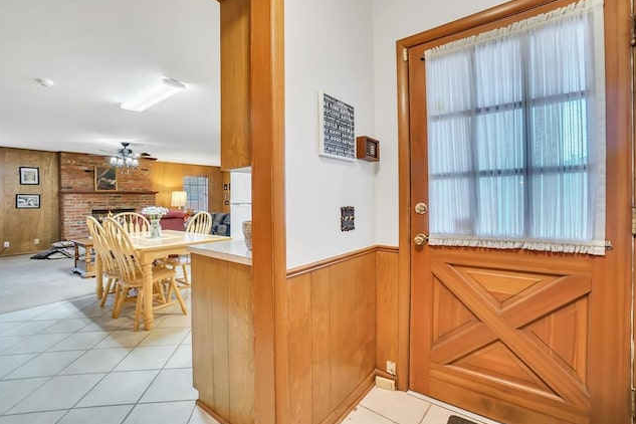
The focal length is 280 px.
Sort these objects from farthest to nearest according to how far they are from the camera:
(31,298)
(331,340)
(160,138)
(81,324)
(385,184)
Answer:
1. (160,138)
2. (31,298)
3. (81,324)
4. (385,184)
5. (331,340)

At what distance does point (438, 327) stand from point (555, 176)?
0.99 meters

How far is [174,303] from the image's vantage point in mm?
3191

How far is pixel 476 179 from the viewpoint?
1505mm

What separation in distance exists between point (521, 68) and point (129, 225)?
16.1ft

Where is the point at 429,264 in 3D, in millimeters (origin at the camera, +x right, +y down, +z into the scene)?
(659, 311, 1655)

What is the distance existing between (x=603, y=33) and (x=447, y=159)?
78 cm

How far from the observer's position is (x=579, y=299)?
4.24 ft

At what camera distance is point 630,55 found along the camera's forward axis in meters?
1.17

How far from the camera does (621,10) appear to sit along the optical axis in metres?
1.18

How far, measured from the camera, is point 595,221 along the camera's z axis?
4.06 feet

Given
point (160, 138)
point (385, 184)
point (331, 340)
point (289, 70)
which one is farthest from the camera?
point (160, 138)

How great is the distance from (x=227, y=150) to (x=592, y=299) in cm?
184

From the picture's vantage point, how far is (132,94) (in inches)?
131

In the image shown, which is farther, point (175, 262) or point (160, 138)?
point (160, 138)

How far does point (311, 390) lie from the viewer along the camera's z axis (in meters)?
1.32

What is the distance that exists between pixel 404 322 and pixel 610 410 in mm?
926

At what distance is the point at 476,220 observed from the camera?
1.51 m

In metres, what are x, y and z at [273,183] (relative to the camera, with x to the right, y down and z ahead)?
(-0.18, -0.12, 1.13)

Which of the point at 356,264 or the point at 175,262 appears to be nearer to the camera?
the point at 356,264

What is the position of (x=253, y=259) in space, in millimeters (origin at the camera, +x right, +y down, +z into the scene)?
(-276, 205, 1206)

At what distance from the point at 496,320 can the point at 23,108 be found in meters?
5.65

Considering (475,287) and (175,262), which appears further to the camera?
(175,262)
